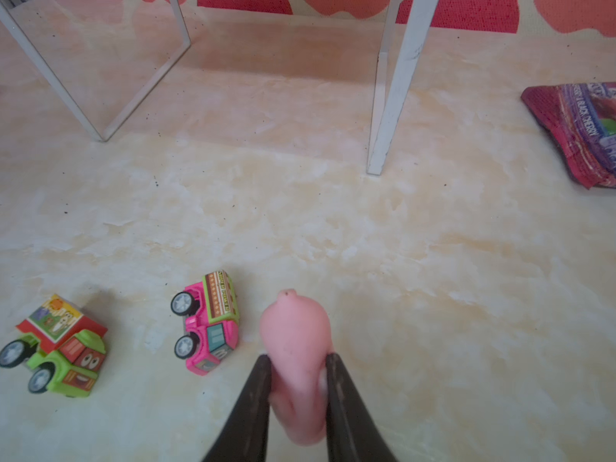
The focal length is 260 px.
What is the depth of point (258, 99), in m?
0.304
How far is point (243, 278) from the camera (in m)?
0.189
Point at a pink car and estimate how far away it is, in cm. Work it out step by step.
Position in the image: (205, 302)
Edges: (184, 325), (238, 320)
Apparent span = √((238 - 184)² + (325 - 320)²) = 54 px
Actual span ≈ 3.0 cm
Depth = focal length · actual span / apparent span = 260 · 3.0 / 54 = 14.4 cm
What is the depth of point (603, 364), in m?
0.152
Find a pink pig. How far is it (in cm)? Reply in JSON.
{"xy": [295, 321], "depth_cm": 8.8}
